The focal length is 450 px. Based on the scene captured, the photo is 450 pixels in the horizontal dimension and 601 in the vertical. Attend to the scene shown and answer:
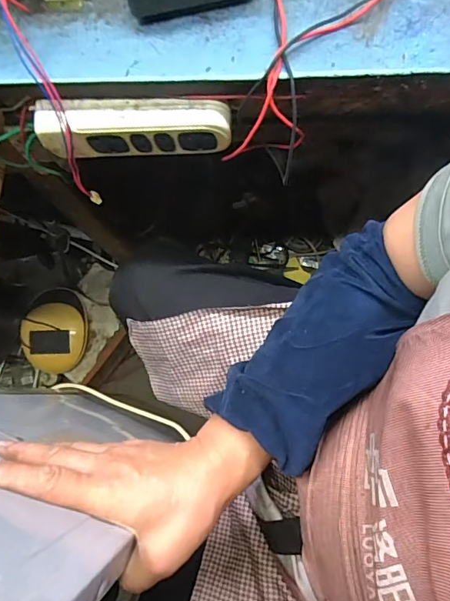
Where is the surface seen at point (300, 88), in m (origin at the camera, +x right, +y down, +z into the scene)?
(0.066, -0.181, 0.379)

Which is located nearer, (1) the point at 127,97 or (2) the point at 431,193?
(2) the point at 431,193

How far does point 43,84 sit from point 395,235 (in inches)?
12.26

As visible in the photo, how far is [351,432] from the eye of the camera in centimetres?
34.1

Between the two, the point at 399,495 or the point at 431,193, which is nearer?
the point at 399,495

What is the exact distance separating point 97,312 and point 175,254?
1.635 ft

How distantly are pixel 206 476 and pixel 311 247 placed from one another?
0.871m

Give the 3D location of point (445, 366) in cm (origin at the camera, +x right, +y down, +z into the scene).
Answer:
(12.0, 3.5, 23.5)

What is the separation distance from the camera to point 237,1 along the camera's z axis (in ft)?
1.229

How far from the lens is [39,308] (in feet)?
3.319

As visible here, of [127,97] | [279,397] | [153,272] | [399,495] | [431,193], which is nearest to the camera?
[399,495]

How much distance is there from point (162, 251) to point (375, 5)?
36.6 centimetres

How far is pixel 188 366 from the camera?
23.09 inches

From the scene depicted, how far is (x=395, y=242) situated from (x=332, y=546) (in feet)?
0.761

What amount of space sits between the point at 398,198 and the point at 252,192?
340 mm

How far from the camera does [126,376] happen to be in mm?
1147

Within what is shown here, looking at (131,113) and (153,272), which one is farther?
(153,272)

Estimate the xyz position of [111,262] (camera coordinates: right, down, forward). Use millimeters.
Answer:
(-248, -86, 1027)

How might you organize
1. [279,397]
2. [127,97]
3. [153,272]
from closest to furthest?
1. [279,397]
2. [127,97]
3. [153,272]

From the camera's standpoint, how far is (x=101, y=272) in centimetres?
105.4

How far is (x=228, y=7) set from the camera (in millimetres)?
378

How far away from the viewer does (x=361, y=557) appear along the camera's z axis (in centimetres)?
29.3

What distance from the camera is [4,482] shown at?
309 millimetres
